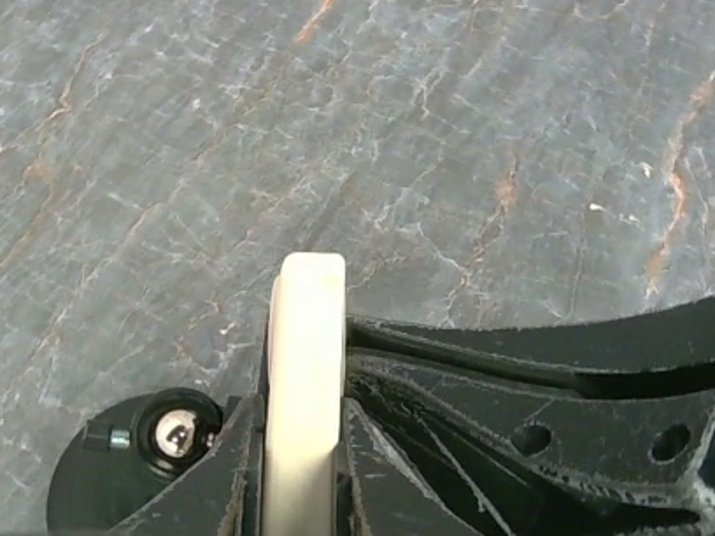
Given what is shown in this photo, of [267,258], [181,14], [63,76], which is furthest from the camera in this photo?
[181,14]

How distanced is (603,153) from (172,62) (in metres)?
0.283

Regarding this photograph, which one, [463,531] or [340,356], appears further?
[340,356]

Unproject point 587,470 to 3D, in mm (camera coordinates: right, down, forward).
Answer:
(43, 38, 129)

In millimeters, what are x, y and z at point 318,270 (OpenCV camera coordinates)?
(-7, 1, 124)

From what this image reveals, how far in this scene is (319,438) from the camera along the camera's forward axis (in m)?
0.108

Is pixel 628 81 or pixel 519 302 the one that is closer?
pixel 519 302

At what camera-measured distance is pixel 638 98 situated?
0.481 meters

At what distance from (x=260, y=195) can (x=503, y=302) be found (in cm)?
15.8

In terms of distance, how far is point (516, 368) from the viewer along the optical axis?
162 mm

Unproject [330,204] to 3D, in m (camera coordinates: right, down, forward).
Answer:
(-0.017, -0.038, 0.419)

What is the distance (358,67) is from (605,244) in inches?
7.58

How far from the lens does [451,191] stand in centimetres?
43.4

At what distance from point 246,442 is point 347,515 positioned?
29 millimetres

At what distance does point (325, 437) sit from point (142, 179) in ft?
1.100

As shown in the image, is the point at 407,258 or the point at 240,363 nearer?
the point at 240,363

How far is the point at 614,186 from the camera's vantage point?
17.74 inches

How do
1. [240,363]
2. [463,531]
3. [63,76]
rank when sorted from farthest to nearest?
[63,76], [240,363], [463,531]

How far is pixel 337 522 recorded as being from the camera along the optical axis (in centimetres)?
9.1

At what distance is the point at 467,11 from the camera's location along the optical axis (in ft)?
1.612

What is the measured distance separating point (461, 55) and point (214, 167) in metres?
0.184

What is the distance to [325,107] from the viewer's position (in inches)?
17.55

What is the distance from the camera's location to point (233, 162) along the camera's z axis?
42.2cm
